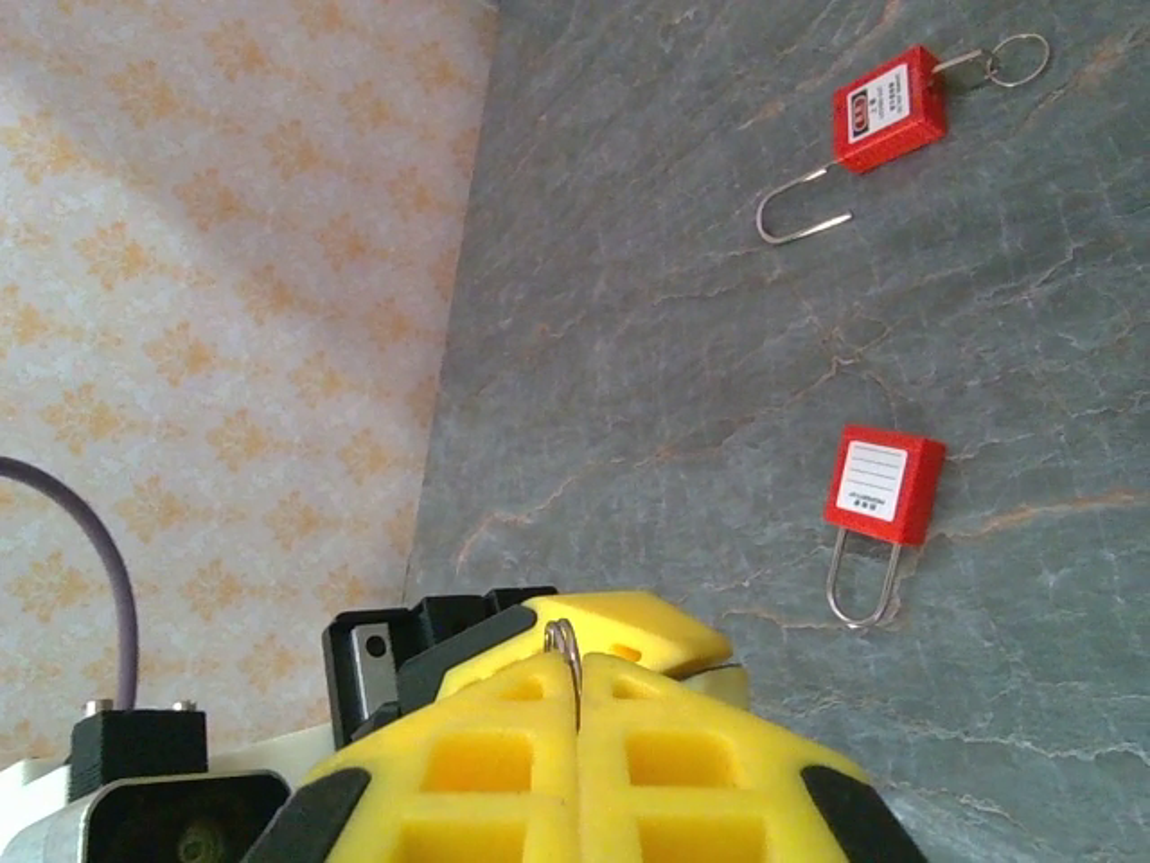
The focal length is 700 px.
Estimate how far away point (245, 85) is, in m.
0.645
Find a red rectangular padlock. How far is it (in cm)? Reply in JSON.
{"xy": [892, 112], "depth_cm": 31.5}
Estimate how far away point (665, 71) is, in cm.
48.2
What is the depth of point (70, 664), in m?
0.590
